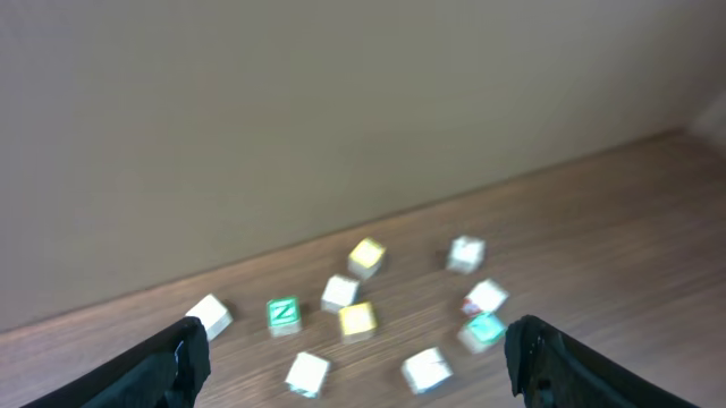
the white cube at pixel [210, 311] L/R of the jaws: left
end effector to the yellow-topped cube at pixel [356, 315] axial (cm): 23
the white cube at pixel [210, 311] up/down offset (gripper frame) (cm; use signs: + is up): -20
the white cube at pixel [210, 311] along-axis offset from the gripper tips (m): 0.23
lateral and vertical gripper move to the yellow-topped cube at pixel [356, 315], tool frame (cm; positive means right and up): [-1, -21]
